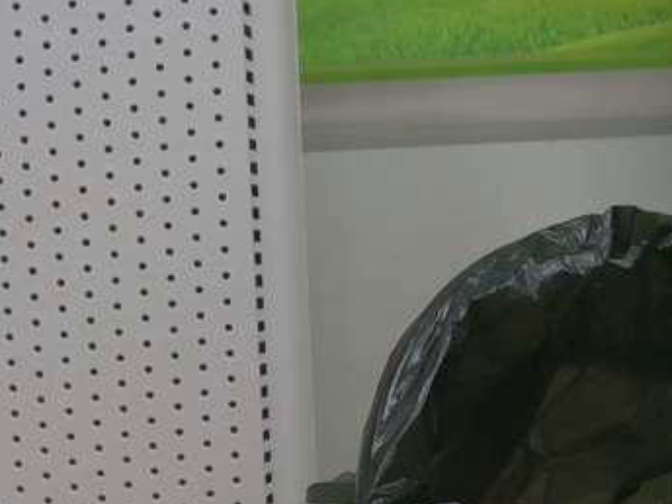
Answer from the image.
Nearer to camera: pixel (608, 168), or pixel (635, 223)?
pixel (635, 223)
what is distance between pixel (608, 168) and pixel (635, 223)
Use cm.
roughly 80.4 cm
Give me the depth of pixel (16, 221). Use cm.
roughly 47.1 cm
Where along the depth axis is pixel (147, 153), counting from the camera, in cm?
roughly 47.3 cm
